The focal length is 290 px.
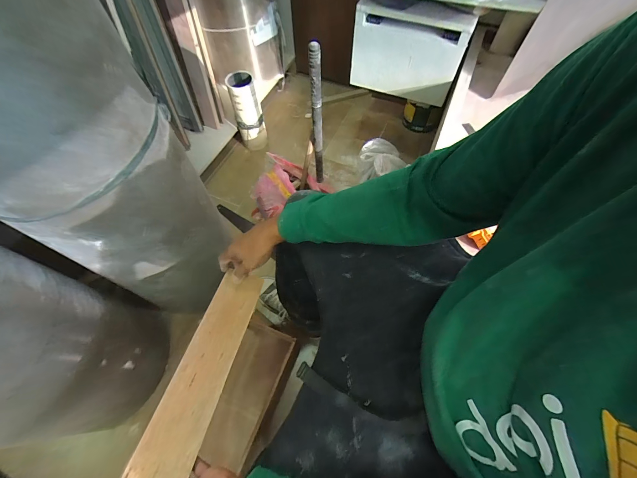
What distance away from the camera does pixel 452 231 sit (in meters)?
0.411

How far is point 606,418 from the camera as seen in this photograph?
0.191m

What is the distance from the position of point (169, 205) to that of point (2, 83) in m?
0.296

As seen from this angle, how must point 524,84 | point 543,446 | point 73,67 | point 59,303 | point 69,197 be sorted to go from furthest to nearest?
point 524,84 → point 59,303 → point 69,197 → point 73,67 → point 543,446

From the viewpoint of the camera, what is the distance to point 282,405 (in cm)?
82.6

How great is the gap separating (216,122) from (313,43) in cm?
72.2

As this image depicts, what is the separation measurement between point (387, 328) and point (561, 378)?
0.257 m

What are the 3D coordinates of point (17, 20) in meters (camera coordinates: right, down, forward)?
(-0.307, -0.223, 0.294)

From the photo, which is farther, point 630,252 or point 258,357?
point 258,357

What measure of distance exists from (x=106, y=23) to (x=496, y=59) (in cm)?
123.9

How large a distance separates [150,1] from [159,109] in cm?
62.8

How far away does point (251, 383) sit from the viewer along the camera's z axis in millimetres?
877

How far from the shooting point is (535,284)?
235mm

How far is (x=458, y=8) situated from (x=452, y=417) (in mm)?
1050

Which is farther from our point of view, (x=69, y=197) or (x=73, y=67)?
(x=69, y=197)

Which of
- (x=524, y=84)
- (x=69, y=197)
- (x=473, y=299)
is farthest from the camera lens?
(x=524, y=84)

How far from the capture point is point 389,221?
1.446 ft

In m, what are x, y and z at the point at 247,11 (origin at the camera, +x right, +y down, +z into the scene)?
(-0.291, -0.936, 1.183)

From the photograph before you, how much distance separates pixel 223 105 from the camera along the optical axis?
4.059 feet

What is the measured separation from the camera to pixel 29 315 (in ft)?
1.578

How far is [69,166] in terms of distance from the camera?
40.3cm

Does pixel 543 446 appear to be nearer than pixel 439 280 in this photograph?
Yes

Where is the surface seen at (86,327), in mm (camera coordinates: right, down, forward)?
(-487, 187, 604)
